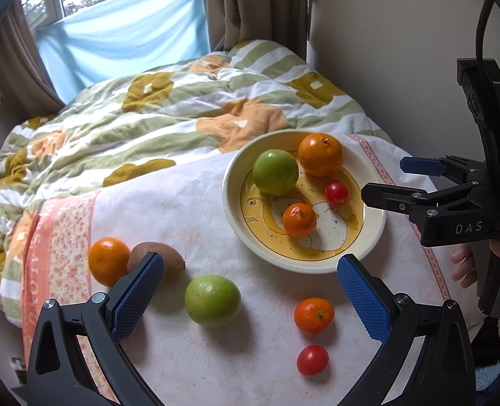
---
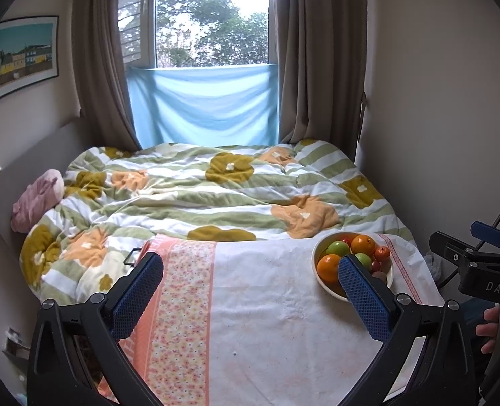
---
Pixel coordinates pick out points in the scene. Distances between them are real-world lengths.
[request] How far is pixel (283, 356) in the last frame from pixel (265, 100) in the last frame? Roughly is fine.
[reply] 150 centimeters
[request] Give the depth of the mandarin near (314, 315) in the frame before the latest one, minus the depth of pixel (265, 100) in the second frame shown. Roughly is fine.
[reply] -122 centimeters
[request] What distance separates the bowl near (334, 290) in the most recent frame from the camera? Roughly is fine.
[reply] 36 centimeters
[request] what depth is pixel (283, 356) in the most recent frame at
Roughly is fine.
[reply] 27 centimeters
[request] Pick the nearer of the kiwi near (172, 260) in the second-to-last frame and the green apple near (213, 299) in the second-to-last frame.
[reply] The green apple
